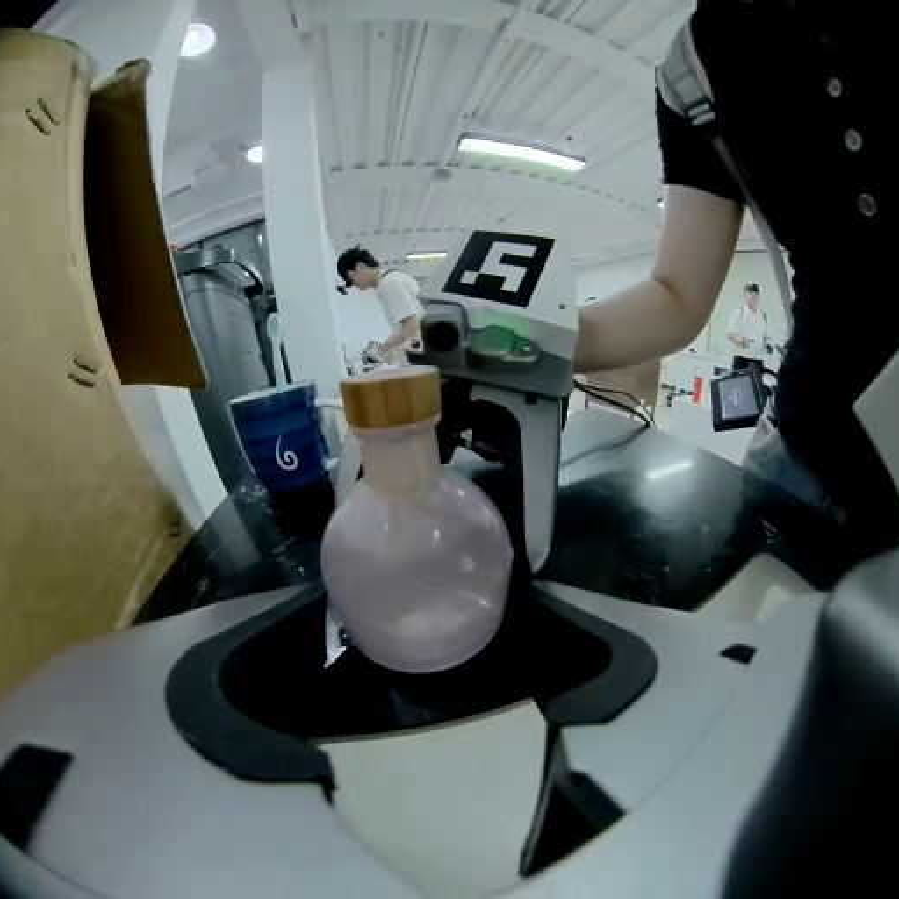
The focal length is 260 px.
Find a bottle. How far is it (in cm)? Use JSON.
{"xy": [418, 553], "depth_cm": 6.6}
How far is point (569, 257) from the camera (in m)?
0.11
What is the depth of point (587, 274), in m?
4.73
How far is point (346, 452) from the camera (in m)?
0.15
